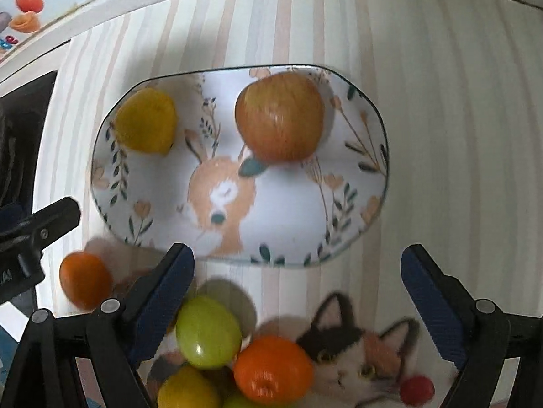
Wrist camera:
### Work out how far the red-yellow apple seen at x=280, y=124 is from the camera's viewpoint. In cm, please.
17.8 centimetres

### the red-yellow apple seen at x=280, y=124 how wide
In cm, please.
6.1 centimetres

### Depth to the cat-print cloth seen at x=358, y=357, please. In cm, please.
20.1 centimetres

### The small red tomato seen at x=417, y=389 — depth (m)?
0.171 metres

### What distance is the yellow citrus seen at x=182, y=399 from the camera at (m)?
0.164 metres

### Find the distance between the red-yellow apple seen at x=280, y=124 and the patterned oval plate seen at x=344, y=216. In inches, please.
3.3 inches

